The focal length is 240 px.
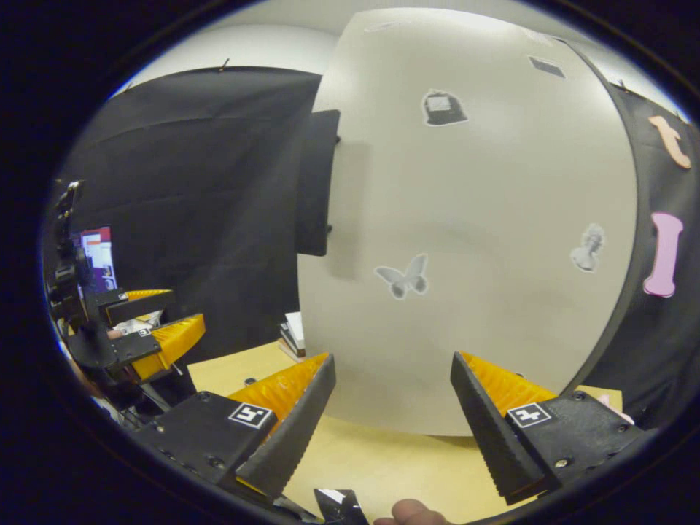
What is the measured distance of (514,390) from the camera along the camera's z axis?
0.242ft

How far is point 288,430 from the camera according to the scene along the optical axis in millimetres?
66

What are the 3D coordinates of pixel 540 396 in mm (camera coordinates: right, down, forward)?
(83, 70, 62)

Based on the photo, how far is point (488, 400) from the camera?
0.236 feet

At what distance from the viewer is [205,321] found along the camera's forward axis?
0.864 m

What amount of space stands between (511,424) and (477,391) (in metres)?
0.033

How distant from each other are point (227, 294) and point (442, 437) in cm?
83.9

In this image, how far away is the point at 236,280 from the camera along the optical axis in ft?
2.501

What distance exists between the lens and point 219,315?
819 millimetres

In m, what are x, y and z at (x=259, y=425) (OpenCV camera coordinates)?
(-0.037, 0.066, 0.061)

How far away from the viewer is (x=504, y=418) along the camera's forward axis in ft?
0.186

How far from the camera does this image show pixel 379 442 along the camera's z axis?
1.089ft

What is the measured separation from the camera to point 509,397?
7.0 centimetres

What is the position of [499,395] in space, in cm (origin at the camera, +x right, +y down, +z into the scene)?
(6.5, 7.0, 7.4)
